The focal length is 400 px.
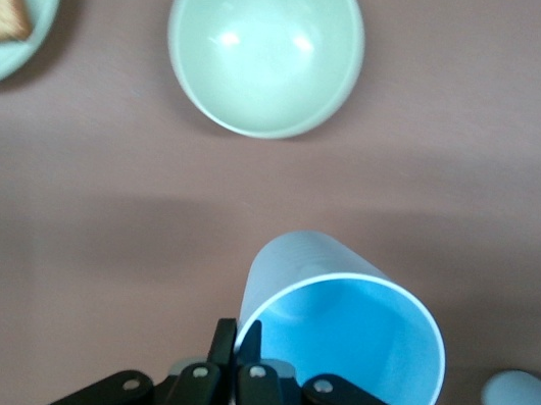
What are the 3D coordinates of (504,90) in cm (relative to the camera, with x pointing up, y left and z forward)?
(9.8, -20.3, 34.6)

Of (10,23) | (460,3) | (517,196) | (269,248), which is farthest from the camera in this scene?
(517,196)

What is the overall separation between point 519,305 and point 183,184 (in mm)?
340

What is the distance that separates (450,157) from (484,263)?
108 millimetres

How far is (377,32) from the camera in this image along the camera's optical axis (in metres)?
0.334

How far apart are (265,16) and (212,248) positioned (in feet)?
0.666

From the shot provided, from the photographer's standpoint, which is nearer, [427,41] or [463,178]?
[427,41]

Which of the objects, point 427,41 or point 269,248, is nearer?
point 269,248

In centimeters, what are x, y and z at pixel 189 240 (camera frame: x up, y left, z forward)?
(-3.5, 7.5, 36.2)

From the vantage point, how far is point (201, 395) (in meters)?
0.103

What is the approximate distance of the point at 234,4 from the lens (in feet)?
1.008

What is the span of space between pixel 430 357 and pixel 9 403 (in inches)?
16.96

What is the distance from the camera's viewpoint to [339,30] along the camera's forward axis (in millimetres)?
297

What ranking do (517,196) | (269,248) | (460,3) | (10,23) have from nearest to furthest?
1. (269,248)
2. (10,23)
3. (460,3)
4. (517,196)

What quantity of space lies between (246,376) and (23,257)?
0.332m

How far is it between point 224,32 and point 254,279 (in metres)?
0.229

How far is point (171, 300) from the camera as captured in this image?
372 millimetres

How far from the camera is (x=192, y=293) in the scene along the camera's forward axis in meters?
0.371

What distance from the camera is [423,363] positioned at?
0.140 meters

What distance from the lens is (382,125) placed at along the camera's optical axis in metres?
0.348

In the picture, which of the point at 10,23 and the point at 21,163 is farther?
the point at 21,163

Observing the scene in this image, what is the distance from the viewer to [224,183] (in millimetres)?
354

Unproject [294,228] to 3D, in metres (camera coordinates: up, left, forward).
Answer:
(-0.023, -0.022, 0.363)
